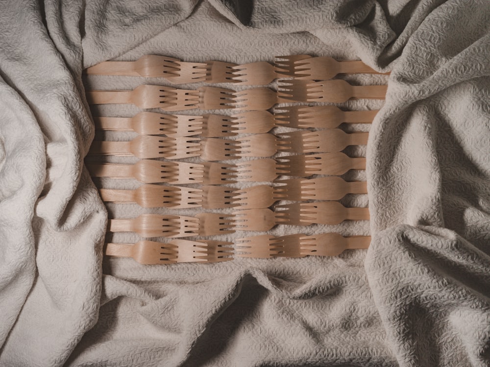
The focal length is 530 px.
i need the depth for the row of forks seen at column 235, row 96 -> The picture puts the row of forks seen at column 235, row 96 at a depth of 673 mm.
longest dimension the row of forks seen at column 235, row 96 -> At its longest, the row of forks seen at column 235, row 96 measures roughly 375 mm.
